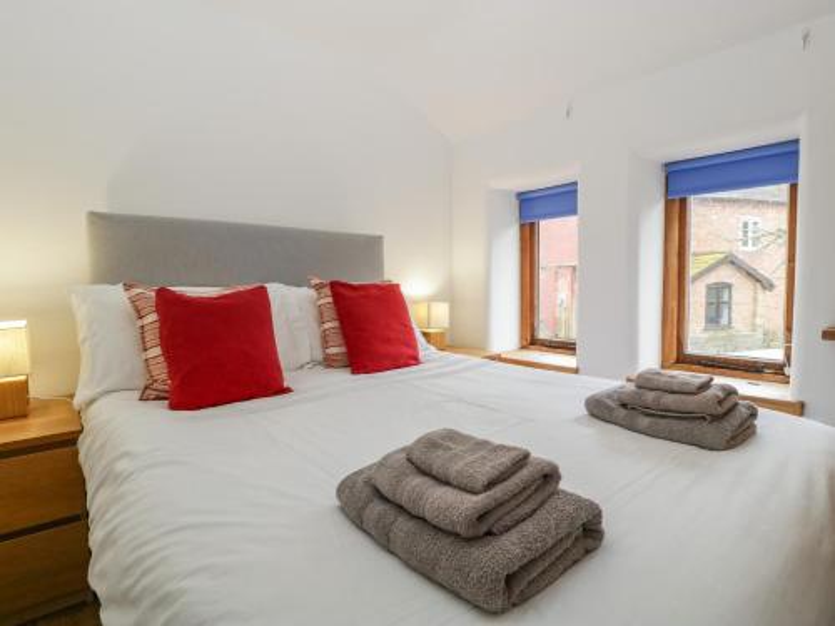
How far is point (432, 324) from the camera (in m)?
3.12
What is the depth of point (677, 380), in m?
1.28
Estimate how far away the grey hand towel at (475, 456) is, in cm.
77.8
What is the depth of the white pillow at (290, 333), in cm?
207.6
